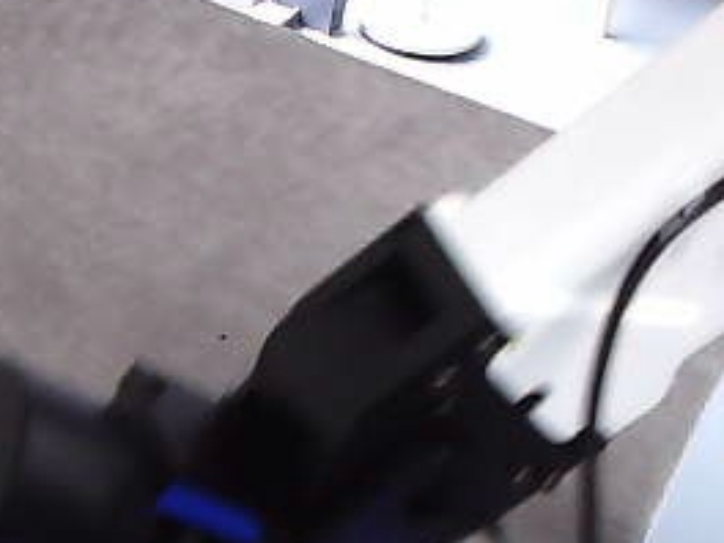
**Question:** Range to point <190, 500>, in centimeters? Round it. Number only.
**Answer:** 29

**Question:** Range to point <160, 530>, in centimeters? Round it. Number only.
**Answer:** 29

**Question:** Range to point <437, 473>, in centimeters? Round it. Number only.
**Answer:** 31

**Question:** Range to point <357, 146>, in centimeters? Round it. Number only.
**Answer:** 93

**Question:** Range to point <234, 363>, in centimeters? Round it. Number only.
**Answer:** 70

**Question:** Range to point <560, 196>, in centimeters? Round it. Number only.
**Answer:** 31

